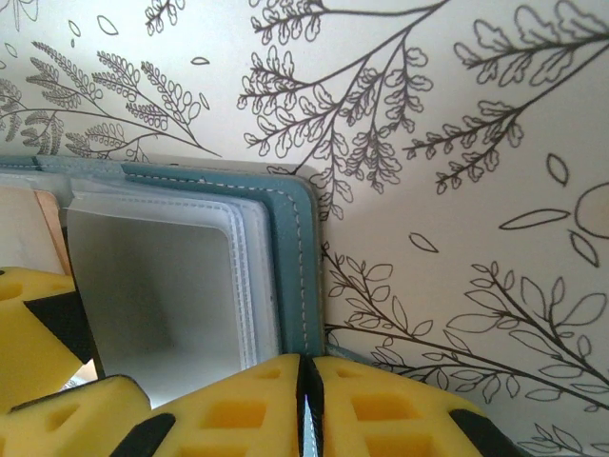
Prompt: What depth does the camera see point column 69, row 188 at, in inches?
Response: 4.4 in

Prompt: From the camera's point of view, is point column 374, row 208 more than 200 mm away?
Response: nope

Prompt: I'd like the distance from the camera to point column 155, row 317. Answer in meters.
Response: 0.105 m

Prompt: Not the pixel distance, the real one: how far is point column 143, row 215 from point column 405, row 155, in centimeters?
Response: 6.5 cm

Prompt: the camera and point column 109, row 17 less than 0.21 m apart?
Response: yep

